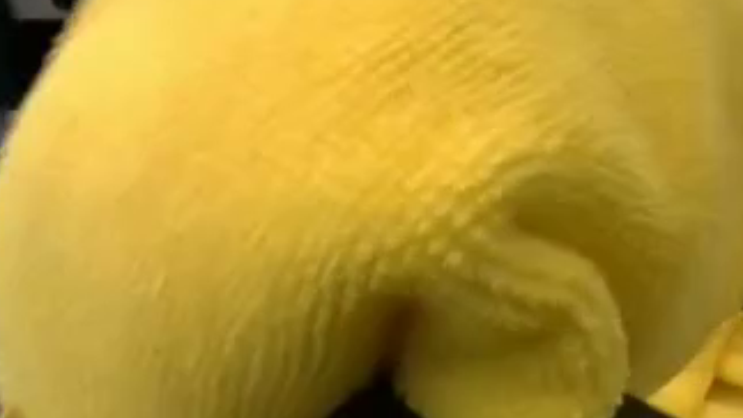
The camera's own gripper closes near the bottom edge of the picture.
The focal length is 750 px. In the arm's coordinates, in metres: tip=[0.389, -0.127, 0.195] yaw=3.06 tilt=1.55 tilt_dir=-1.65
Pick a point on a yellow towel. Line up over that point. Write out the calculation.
Yellow towel: at (422, 143)
Going straight down, the gripper lands at: (484, 403)
Offset right in the image ≈ 0.000 m
Offset up in the image ≈ -0.019 m (measured in the arm's xy plane; from this camera angle, the point appears above the landing spot)
Image right, in the arm's axes = (cos(yaw), sin(yaw)) = (cos(3.06), sin(3.06)) = (-0.997, 0.082)
Image up, in the arm's axes = (-sin(yaw), cos(yaw)) = (-0.082, -0.997)
Move = offset right × image right + offset up × image up = 0.000 × (-0.997, 0.082) + (-0.019) × (-0.082, -0.997) = (0.002, 0.019) m
Goal = tip + move = (0.389, -0.127) + (0.002, 0.019) = (0.391, -0.108) m
Length of the move = √(0.002² + 0.019²) = 0.019 m
Lined up before moving (within 0.02 m)? 0.019 < 0.02, so yes
